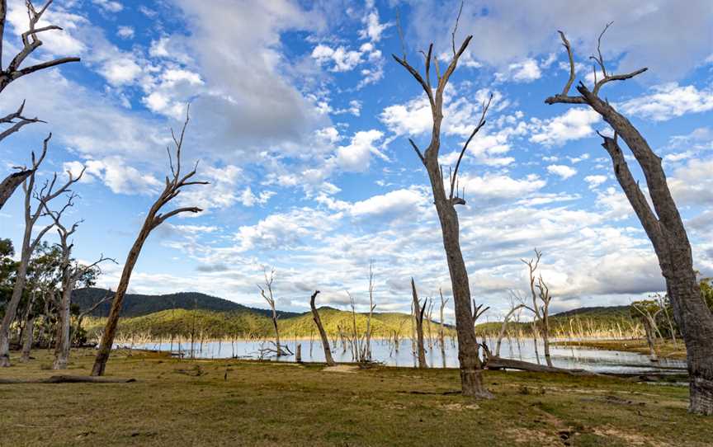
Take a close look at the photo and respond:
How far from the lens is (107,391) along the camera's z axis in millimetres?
10805

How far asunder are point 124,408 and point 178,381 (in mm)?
6628

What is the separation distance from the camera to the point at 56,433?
19.5ft

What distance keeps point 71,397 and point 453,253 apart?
36.1ft

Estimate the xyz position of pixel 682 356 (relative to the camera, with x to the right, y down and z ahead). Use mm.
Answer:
(44105, 18055, 50188)

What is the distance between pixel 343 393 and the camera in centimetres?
1131

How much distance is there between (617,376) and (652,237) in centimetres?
1931

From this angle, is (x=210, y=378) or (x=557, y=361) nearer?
(x=210, y=378)

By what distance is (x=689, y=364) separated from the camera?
9.09 metres

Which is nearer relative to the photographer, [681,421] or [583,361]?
[681,421]

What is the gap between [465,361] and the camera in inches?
425

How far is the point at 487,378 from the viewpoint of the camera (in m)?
18.7

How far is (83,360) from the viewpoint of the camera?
30.1 metres

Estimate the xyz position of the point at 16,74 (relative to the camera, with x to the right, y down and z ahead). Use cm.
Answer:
(-627, -274, 682)

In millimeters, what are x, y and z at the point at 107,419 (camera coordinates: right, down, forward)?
(-4785, 3770, 7125)

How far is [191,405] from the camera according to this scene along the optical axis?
8.84m

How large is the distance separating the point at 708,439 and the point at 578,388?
938cm

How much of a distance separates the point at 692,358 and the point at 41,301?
229ft

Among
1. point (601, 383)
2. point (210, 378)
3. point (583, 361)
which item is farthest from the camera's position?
point (583, 361)

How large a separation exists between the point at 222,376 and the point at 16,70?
14.8m

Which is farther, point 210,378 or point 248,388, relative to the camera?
point 210,378

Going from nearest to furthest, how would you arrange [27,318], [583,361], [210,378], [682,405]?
1. [682,405]
2. [210,378]
3. [27,318]
4. [583,361]

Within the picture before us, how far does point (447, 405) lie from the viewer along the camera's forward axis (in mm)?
9344
